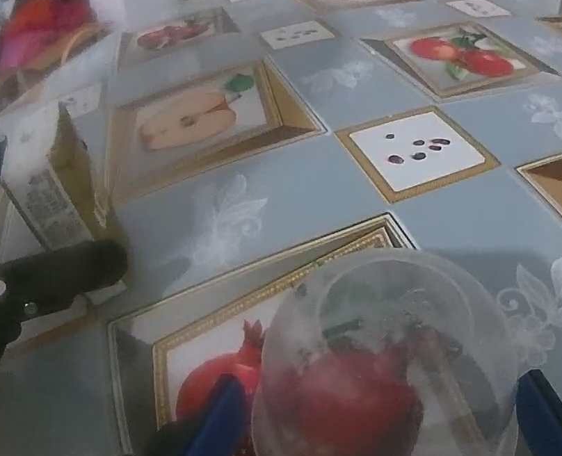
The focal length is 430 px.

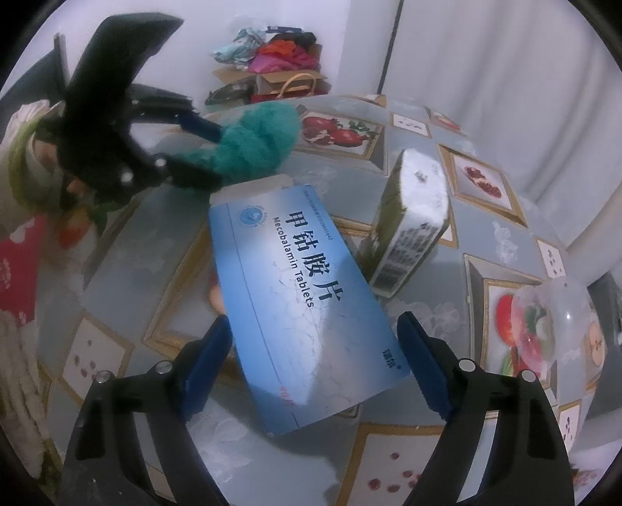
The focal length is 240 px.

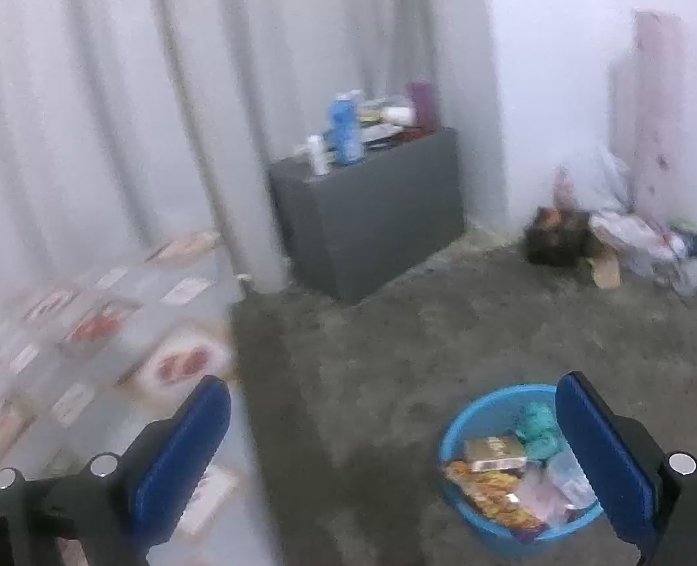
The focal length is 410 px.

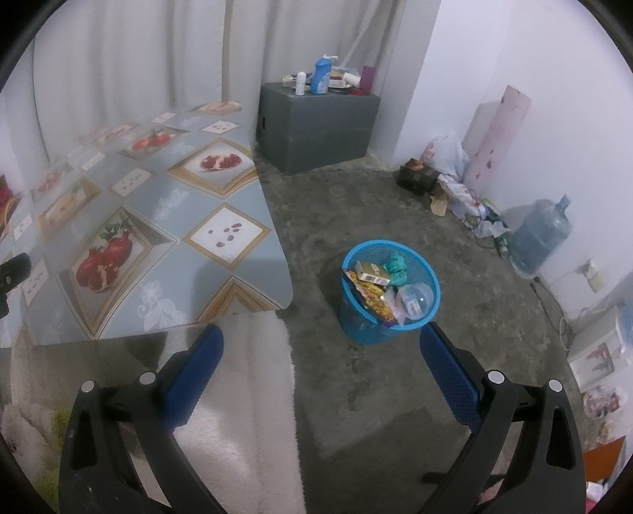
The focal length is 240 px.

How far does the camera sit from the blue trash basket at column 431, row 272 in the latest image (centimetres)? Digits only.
58.5
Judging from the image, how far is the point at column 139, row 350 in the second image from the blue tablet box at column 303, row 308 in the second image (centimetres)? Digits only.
11.0
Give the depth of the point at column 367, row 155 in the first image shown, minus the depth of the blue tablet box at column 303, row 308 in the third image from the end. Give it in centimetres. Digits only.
11.1
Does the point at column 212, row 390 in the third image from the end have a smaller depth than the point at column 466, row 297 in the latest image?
Yes.
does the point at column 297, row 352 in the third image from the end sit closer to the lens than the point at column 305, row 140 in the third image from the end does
Yes.
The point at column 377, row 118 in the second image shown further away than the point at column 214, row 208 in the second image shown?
Yes.
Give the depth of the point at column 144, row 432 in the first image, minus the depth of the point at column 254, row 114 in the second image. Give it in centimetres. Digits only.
-3.2
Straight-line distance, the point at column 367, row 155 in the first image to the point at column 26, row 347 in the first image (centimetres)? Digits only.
19.4
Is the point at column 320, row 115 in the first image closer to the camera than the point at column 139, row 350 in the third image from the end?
No.
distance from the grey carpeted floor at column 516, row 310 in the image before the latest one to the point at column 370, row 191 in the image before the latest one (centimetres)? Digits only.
52.1
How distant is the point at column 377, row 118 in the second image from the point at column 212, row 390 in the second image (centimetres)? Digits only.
37.7
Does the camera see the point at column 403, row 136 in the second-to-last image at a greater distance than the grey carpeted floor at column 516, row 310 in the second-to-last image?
Yes.
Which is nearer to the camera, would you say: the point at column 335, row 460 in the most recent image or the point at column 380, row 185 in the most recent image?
point at column 335, row 460 in the most recent image
